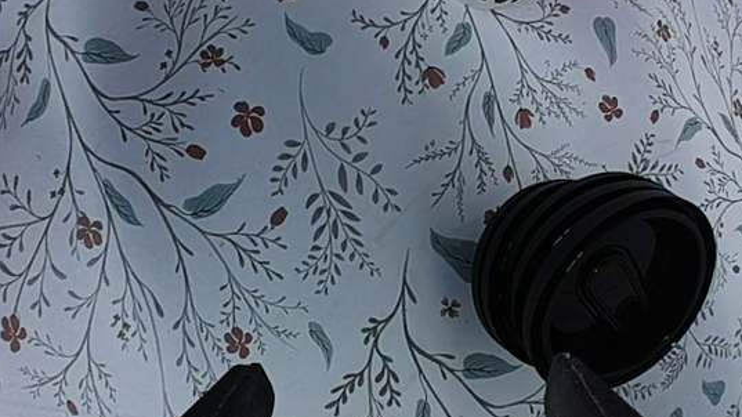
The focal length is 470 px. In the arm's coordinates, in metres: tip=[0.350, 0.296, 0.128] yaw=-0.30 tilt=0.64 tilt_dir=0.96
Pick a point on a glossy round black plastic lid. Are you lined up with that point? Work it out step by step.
Glossy round black plastic lid: pixel (569, 246)
Spot straight below the gripper: (345, 303)
Error right in the image ≈ 0.068 m
Error up in the image ≈ 0.027 m
Image right, in the arm's axes = (cos(yaw), sin(yaw)) = (cos(-0.30), sin(-0.30)) = (0.955, -0.296)
Image up, in the arm's axes = (-sin(yaw), cos(yaw)) = (0.296, 0.955)
Move = error right × image right + error up × image up = 0.068 × (0.955, -0.296) + 0.027 × (0.296, 0.955) = (0.073, 0.006) m
Goal = tip + move = (0.350, 0.296) + (0.073, 0.006) = (0.423, 0.302) m
Distance to move = √(0.073² + 0.006²) = 0.073 m
Lined up (within 0.02 m)? 0.073 ≥ 0.02, so no
